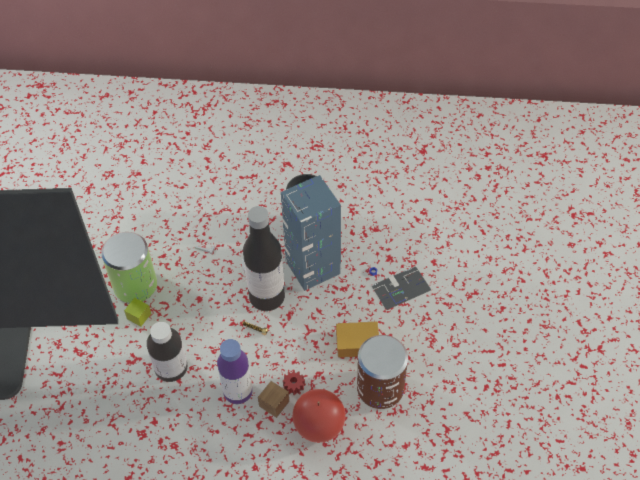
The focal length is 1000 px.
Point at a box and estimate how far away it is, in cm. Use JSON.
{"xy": [312, 232], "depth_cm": 154.4}
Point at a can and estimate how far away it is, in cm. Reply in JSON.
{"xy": [381, 371], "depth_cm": 146.0}
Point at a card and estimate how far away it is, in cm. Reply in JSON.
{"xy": [401, 288], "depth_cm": 166.9}
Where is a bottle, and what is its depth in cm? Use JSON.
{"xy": [263, 263], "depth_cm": 153.2}
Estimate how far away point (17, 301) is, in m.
1.476
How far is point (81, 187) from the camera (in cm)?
180.0
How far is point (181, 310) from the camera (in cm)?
165.1
